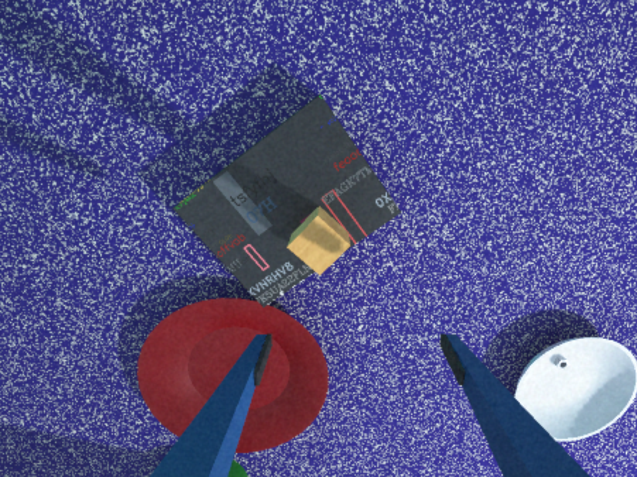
Is the target, the nut, left or right of where the fingers are?

right

The spot at (576, 99) — left of the gripper or not?

No.

How far forward must the end effector still travel before its fingertips draw level with the box near (283, 199)? (Unit: millimetres) Number only.

69

Is the gap between the fingertips and the block near (319, 240) smaller than 80 mm?

Yes.

Is the bowl near (579, 387) inside 100 mm of the manipulator's finger tips?

No.

